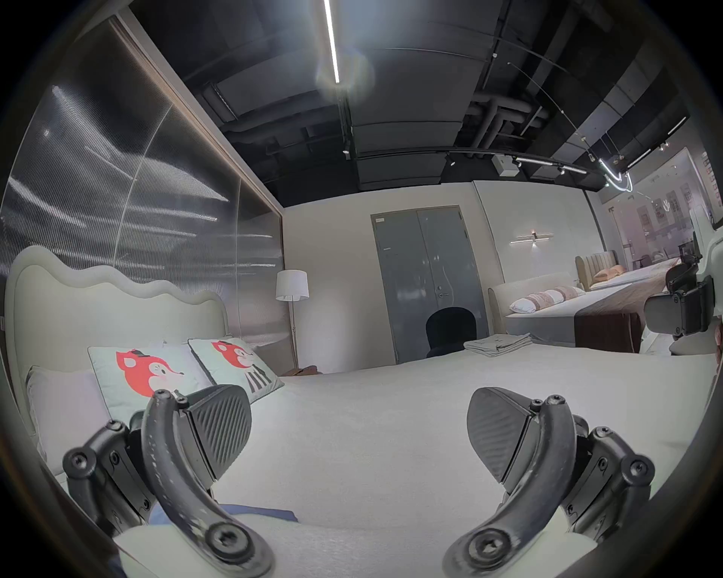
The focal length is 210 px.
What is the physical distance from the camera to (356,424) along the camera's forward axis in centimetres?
55.1

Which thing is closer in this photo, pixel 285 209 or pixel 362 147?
pixel 362 147

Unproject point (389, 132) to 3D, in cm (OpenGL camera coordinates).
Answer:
(31.2, 177.5, -200.8)

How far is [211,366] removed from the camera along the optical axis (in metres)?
0.764

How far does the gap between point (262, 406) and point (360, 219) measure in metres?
2.831

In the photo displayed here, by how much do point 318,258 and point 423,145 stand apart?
212.5cm

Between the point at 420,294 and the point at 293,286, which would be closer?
the point at 293,286

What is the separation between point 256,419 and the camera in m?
0.618

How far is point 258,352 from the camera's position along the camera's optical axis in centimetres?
190.2

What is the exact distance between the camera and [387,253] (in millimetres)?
2998

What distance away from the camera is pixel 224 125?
199.7 cm

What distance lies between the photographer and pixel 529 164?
2959 millimetres

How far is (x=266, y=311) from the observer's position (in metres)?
2.278

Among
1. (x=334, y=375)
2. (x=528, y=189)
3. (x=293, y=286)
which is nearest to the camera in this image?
(x=334, y=375)

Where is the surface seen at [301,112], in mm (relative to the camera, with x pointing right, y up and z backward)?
(-829, 2428, -2216)

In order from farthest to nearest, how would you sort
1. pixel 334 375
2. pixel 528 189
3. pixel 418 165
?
1. pixel 528 189
2. pixel 418 165
3. pixel 334 375

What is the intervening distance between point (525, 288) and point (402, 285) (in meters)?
1.878

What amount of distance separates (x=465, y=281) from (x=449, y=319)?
3.940 feet

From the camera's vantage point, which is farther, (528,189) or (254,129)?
(528,189)

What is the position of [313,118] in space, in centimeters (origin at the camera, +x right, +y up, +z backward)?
(-66.9, 232.5, -227.9)

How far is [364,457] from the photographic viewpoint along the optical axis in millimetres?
379

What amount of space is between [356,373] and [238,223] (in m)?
1.836

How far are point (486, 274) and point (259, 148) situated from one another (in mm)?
4146
